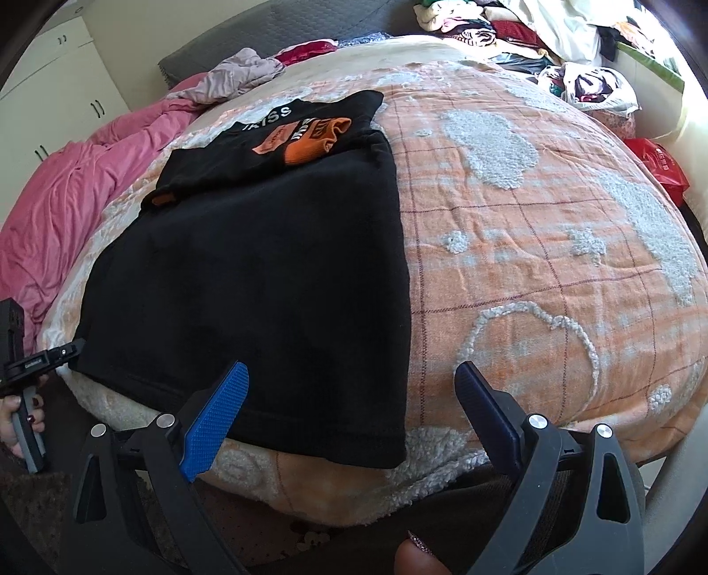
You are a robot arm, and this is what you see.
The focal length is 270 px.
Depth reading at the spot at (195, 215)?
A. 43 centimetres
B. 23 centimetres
B
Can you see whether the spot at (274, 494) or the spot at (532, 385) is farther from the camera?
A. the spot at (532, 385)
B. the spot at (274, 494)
B
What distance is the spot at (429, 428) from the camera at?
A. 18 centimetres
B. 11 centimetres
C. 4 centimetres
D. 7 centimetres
B
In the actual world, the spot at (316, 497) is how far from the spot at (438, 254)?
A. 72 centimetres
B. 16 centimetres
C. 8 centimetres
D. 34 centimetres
B
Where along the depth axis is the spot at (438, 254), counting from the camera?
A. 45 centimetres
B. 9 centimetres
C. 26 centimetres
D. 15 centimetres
D
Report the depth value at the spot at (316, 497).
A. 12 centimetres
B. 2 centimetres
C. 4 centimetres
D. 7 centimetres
A
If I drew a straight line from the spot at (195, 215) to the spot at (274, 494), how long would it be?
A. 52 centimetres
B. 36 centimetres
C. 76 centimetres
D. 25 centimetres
D
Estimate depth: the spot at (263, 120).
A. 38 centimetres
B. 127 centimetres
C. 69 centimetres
A
